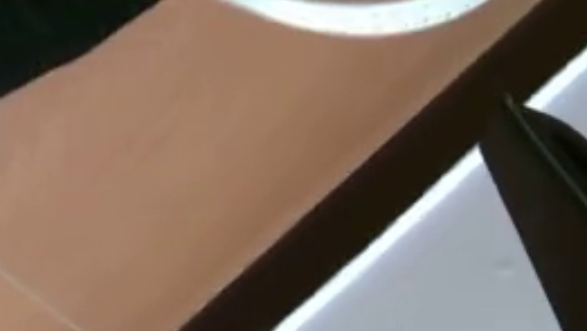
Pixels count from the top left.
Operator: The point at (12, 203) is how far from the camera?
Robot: Around 25.4 inches.
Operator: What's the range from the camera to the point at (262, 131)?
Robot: Around 28.9 inches.
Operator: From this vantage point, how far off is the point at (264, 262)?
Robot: Around 32.1 inches.
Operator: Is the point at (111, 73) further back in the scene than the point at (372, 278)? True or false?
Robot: False.
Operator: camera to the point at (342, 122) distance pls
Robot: Around 30.5 inches.
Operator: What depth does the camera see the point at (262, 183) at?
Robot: Around 30.2 inches.
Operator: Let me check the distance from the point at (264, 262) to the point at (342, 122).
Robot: Around 7.0 inches.
